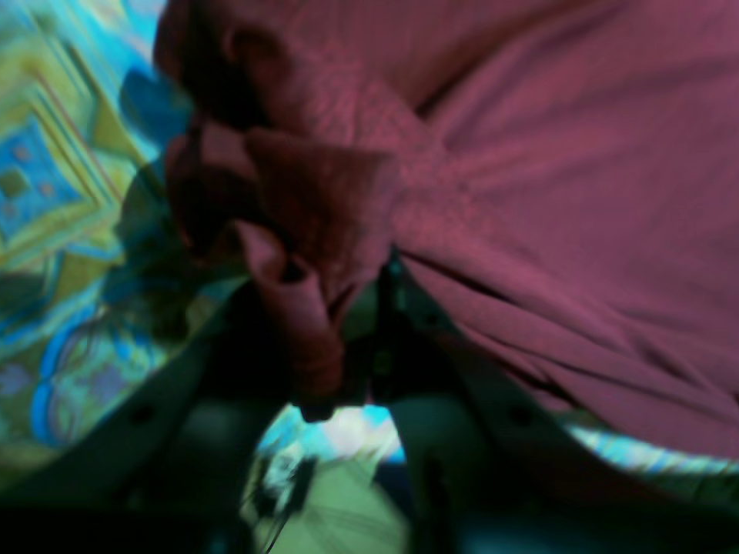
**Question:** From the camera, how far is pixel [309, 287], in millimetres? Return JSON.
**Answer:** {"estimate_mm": 86}

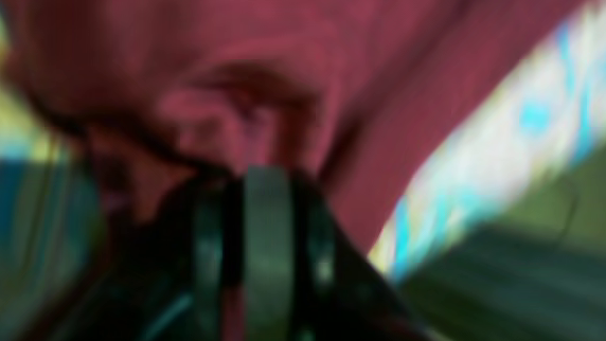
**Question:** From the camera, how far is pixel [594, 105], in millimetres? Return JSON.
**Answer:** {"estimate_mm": 213}

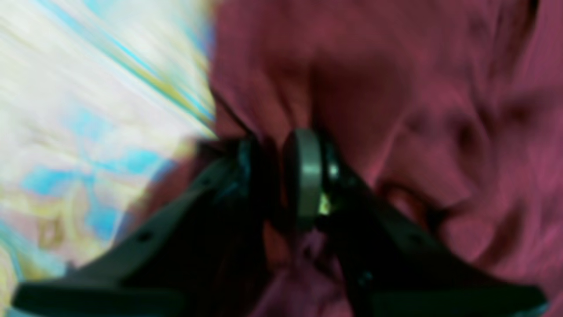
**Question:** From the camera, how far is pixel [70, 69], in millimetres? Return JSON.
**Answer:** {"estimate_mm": 112}

